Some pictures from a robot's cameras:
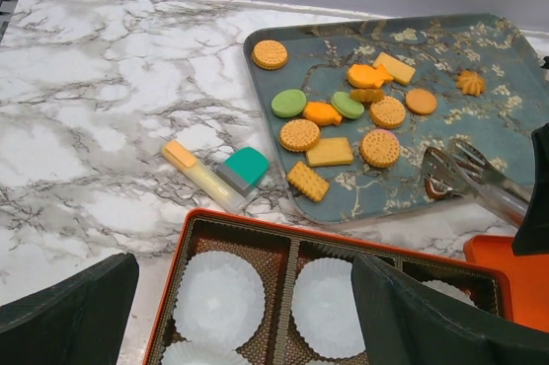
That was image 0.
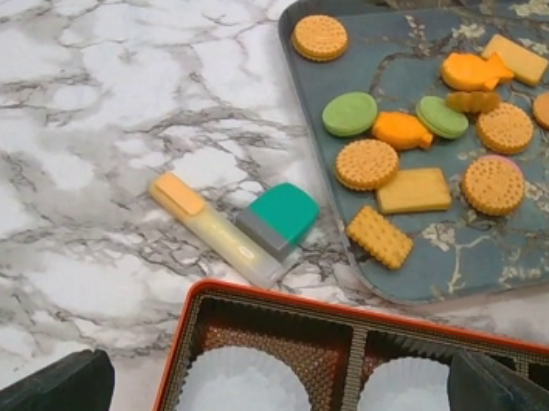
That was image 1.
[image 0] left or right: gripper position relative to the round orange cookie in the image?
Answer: Left.
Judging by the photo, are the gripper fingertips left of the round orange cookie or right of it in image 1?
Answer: Left.
